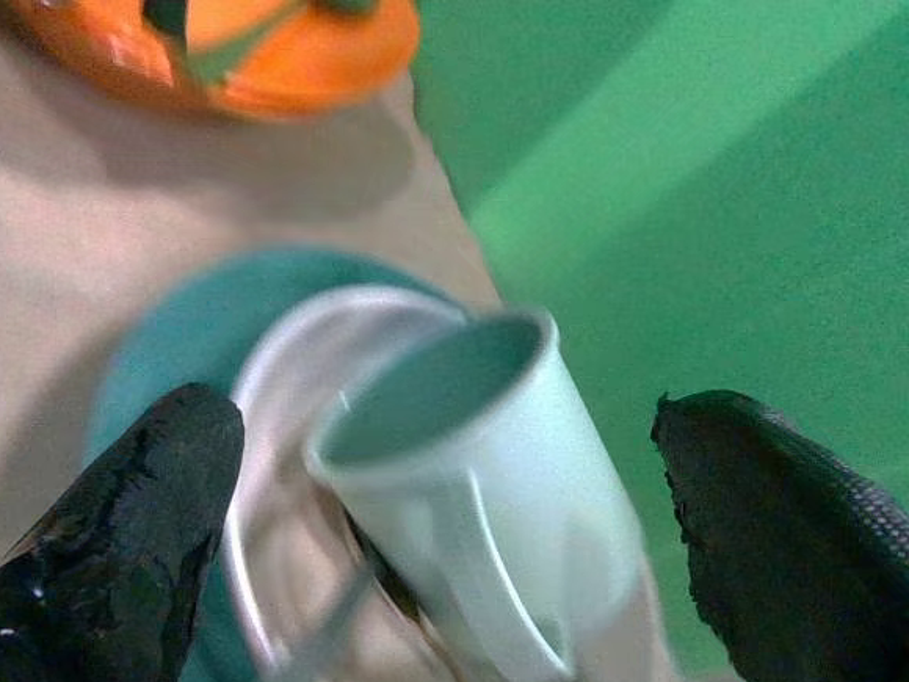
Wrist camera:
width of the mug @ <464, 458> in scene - 6.5 cm
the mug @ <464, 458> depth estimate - 14.2 cm
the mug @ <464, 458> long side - 9.5 cm
